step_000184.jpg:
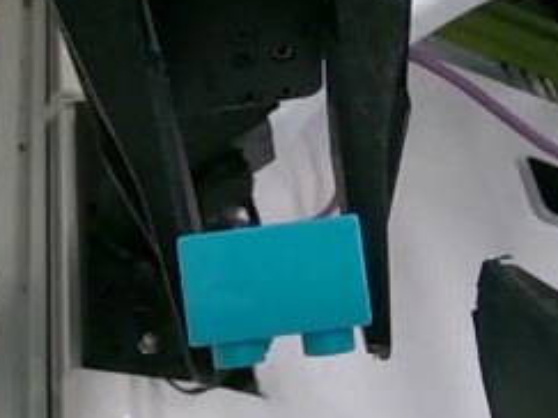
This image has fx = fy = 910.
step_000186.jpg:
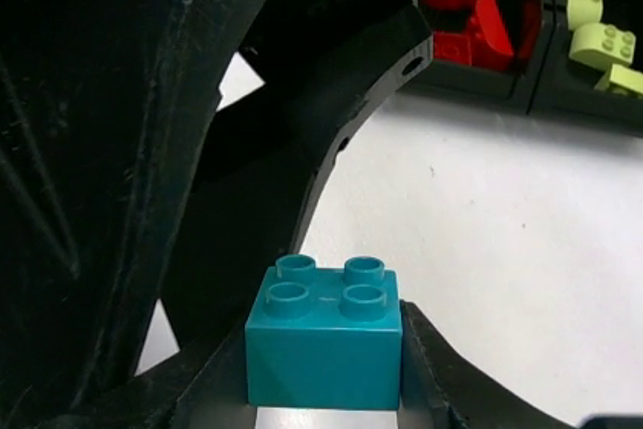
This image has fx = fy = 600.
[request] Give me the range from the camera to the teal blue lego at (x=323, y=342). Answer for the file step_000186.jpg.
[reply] 11.9cm.
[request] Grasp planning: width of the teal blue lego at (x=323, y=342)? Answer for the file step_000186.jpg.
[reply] 3.1cm.
